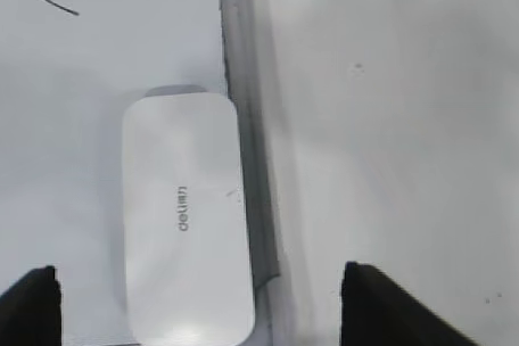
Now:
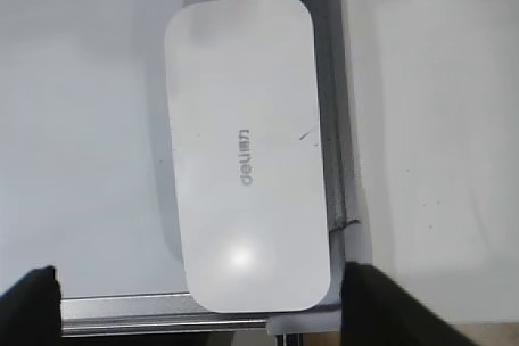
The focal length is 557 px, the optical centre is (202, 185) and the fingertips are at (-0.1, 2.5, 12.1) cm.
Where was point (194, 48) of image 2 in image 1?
[145, 128]
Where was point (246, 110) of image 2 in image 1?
[184, 172]
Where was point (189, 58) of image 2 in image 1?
[140, 134]
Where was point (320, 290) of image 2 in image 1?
[246, 326]
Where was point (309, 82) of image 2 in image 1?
[234, 153]
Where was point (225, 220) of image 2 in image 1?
[164, 263]
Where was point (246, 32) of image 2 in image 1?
[185, 117]
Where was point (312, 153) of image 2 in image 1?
[236, 207]
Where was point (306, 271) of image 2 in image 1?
[233, 308]
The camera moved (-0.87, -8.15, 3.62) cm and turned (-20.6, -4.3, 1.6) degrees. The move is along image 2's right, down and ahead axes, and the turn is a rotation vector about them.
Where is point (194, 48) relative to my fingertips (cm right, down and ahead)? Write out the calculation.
Same point in image 1: (145, 128)
Lens distortion: small
With the camera's turn undone = (145, 128) rotated by (20.6, 4.3, -1.6) degrees = (179, -90)
Disparity in y = -90 - 48 = -138 px
Pixels from centre = -90 - 185 = -275 px
Depth = (focal length × move down - pixels from centre × move ahead) / disparity = (557 × (-8.15) - (-275) × 3.62) / (-138) = (-4539.55 - (-995.5)) / (-138) = -3544.05 / (-138) = 25.7 cm
Right of the camera = (x - centre x) × depth / focal length = (194 - 202) × 25.7 / 557 = -0.4 cm
Down from the camera = (y - centre y) × depth / focal length = (48 - 185) × 25.7 / 557 = -6.3 cm
Offset = (right, down, depth) - fingertips = (-0.4, -6.3, 25.7) - (-0.1, 2.5, 12.1) = (-0.3, -8.8, 13.6) cm
Between the fingers? no
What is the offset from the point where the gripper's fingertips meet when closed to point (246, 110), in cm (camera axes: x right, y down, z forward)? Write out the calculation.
Same point in image 1: (184, 172)
Lens distortion: small
With the camera's turn undone = (184, 172) rotated by (20.6, 4.3, -1.6) degrees = (223, -39)
Disparity in y = -39 - 110 = -149 px
Pixels from centre = -39 - 185 = -224 px
Depth = (focal length × move down - pixels from centre × move ahead) / disparity = (557 × (-8.15) - (-224) × 3.62) / (-149) = (-4539.55 - (-810.88)) / (-149) = -3728.67 / (-149) = 25.0 cm
Right of the camera = (x - centre x) × depth / focal length = (246 - 202) × 25.0 / 557 = 2.0 cm
Down from the camera = (y - centre y) × depth / focal length = (110 - 185) × 25.0 / 557 = -3.4 cm
Offset = (right, down, depth) - fingertips = (2.0, -3.4, 25.0) - (-0.1, 2.5, 12.1) = (2.1, -5.9, 12.9) cm
Between the fingers? no
